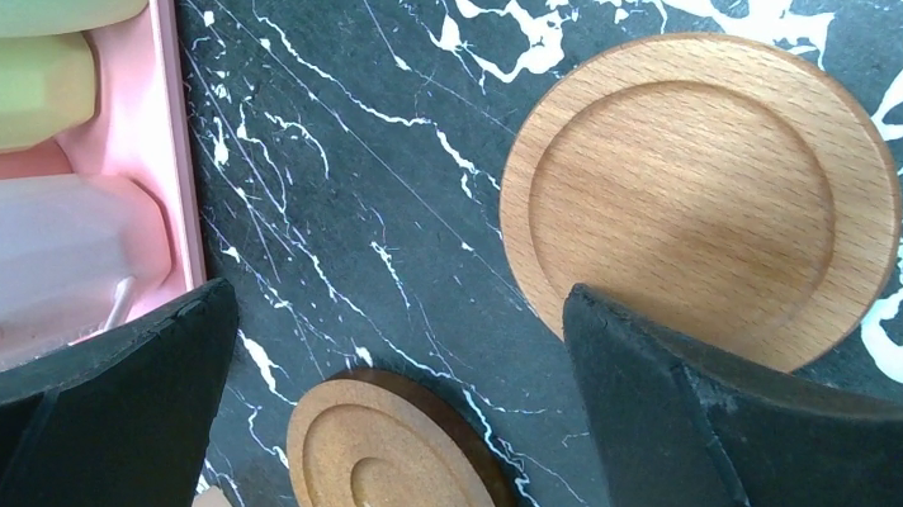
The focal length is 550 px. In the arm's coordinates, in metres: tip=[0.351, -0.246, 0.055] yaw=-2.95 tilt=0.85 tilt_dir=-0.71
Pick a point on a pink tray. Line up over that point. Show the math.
Pink tray: pixel (131, 143)
Where the gripper would land: (468, 258)
Gap right in the image ~ -0.194 m
Gap up in the image ~ 0.028 m
Image right, in the arm's axes = (cos(yaw), sin(yaw)) = (cos(-2.95), sin(-2.95)) = (-0.982, -0.190)
Image up, in the arm's axes = (-sin(yaw), cos(yaw)) = (0.190, -0.982)
Move = gap right * image right + gap up * image up = -0.194 * (-0.982, -0.190) + 0.028 * (0.190, -0.982) = (0.196, 0.009) m
New position = tip + move = (0.351, -0.246) + (0.196, 0.009) = (0.547, -0.237) m
Length of the move = sqrt(0.196**2 + 0.009**2) = 0.196 m
Lined up already (within 0.02 m)? 0.196 >= 0.02, so no
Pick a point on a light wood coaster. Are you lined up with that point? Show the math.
Light wood coaster: pixel (699, 197)
Where the gripper would land: (468, 258)
Gap right in the image ~ 0.067 m
Gap up in the image ~ 0.030 m
Image right, in the arm's axes = (cos(yaw), sin(yaw)) = (cos(-2.95), sin(-2.95)) = (-0.982, -0.190)
Image up, in the arm's axes = (-sin(yaw), cos(yaw)) = (0.190, -0.982)
Move = gap right * image right + gap up * image up = 0.067 * (-0.982, -0.190) + 0.030 * (0.190, -0.982) = (-0.060, -0.042) m
New position = tip + move = (0.351, -0.246) + (-0.060, -0.042) = (0.291, -0.288) m
Length of the move = sqrt((-0.060)**2 + (-0.042)**2) = 0.073 m
Lined up (within 0.02 m)? 0.073 >= 0.02, so no
